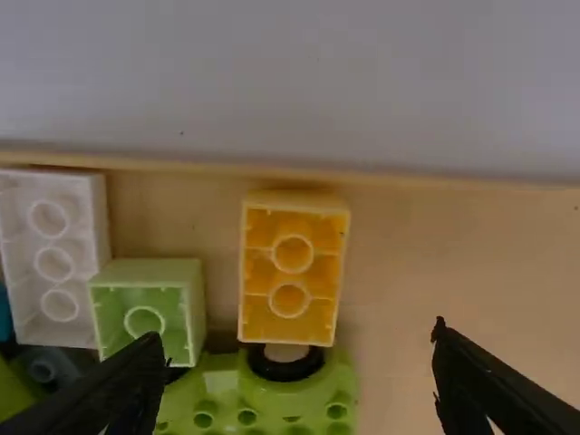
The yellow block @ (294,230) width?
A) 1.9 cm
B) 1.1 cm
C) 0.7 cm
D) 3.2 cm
D
